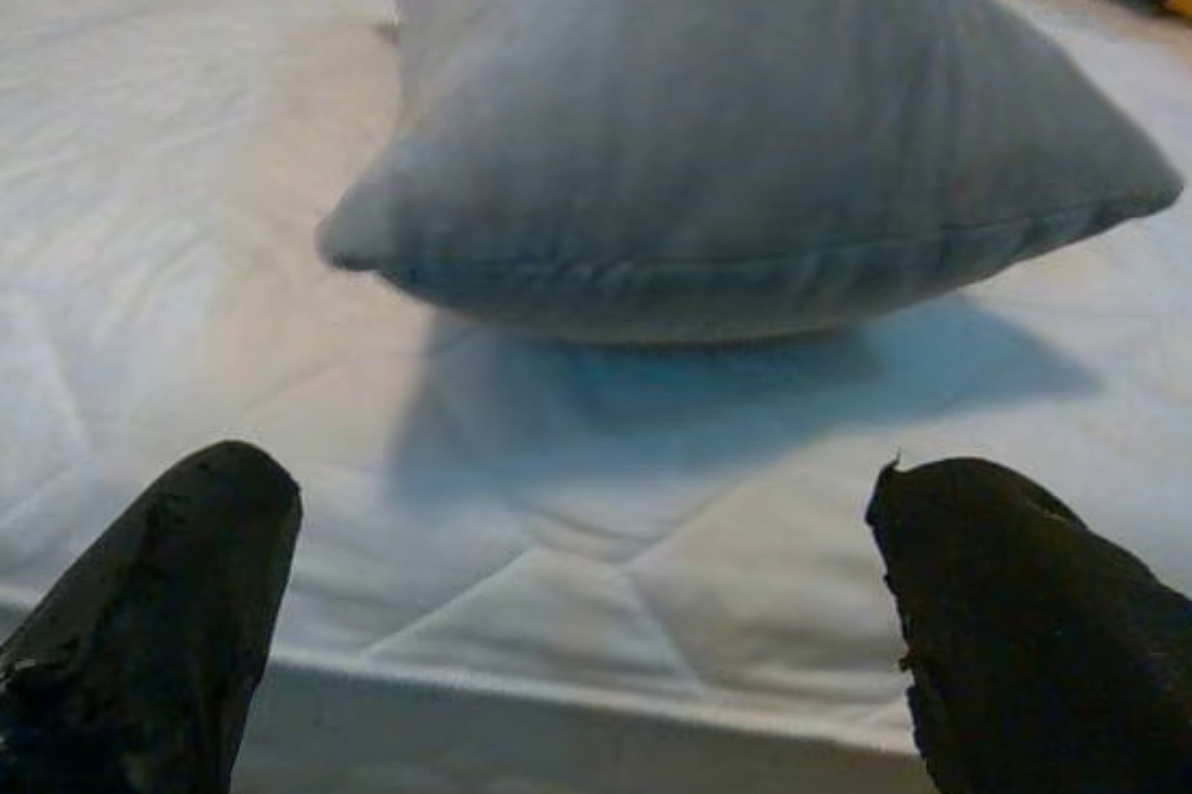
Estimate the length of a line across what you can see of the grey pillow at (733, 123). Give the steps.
Real span ~ 22.6 cm
Endpoints: (399, 123), (1130, 123)
Span in the image = 1130 - 399 = 731 px
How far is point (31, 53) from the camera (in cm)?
63.2
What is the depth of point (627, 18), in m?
0.246
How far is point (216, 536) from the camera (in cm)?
8.1
